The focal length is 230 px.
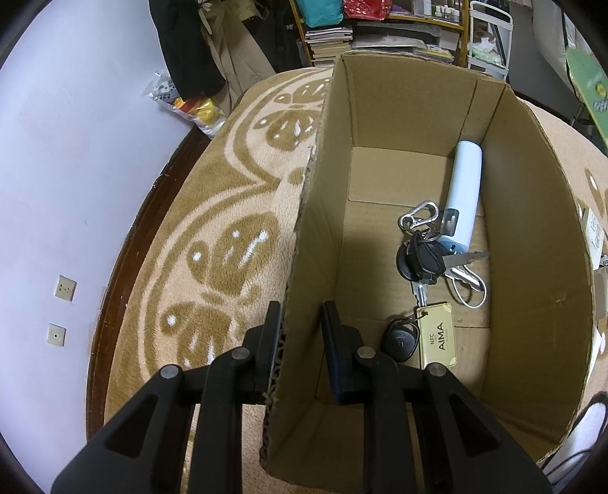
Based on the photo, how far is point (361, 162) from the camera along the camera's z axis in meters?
0.215

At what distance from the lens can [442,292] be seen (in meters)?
0.157

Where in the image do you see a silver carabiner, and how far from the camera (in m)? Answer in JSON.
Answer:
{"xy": [433, 207], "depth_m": 0.177}

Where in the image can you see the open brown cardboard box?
(532,243)

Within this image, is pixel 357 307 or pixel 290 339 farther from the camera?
pixel 357 307

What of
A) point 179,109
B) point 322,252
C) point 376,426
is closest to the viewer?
point 376,426

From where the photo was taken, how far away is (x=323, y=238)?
11.8 centimetres

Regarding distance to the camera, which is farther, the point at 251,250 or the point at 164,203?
the point at 164,203

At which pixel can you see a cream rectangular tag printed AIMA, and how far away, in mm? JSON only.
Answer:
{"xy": [437, 340], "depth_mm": 142}

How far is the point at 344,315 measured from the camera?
0.554 ft

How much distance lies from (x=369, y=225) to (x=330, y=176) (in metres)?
0.084

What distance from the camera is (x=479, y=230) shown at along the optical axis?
0.541 ft

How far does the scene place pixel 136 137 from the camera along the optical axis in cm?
73.8

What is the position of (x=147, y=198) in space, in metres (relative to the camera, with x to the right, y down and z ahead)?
(-0.705, -0.228, 0.895)

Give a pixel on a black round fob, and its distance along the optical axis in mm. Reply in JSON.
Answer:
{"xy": [400, 344], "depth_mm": 145}

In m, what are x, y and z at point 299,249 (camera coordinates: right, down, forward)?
(-0.001, 0.000, 0.082)

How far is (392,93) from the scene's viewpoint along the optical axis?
15.1 cm

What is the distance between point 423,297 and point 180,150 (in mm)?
1200

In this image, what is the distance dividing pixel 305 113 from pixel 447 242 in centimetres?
26.3

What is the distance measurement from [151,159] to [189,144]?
0.234 m

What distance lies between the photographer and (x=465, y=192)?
0.507 feet
